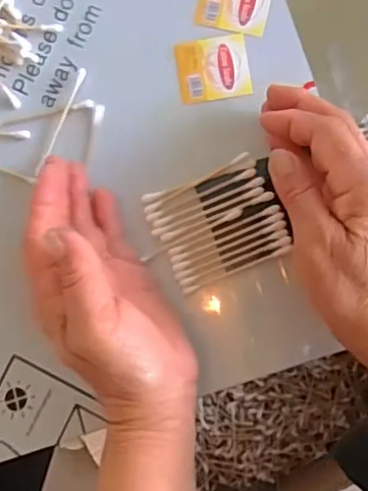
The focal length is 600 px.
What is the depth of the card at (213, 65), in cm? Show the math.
Opposite edges: (177, 75), (248, 63)
Physical span ≈ 4.6 cm
Span in pixels = √((248 − 177)² + (75 − 63)²) = 72 px
Distance from the camera = focal length × physical span / span in pixels = 600 × 4.6 / 72 = 38.3 cm
